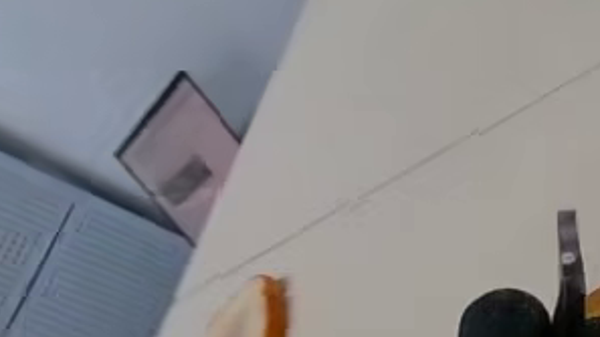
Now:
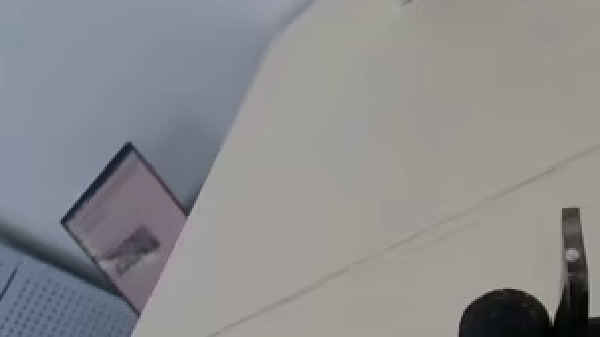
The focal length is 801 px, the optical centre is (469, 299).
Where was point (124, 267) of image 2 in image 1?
[178, 198]
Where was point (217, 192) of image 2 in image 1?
[274, 112]
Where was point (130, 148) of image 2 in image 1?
[182, 76]
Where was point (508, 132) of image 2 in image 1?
[586, 14]
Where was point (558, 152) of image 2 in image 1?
out of view
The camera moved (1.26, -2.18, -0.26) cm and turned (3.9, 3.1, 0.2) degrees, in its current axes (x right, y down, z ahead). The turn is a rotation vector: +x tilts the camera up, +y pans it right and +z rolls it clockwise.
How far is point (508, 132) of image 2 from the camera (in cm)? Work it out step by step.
Same point in image 1: (586, 14)
Lens distortion: small
Without the rotation = (586, 14) rotated by (-3.9, -3.1, -0.2) degrees = (539, 75)
Parallax in y = 75 - 132 = -57 px
Pixels from centre = 75 - 299 = -224 px
Depth = (focal length * move down - pixels from centre * move ahead) / parallax = (801 * (-2.18) - (-224) * (-0.26)) / (-57) = (-1746.18 - 58.24) / (-57) = -1804.42 / (-57) = 31.7 cm
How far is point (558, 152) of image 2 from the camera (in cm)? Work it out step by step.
Same point in image 1: out of view, so can't triangulate
Depth ≈ 27.2 cm
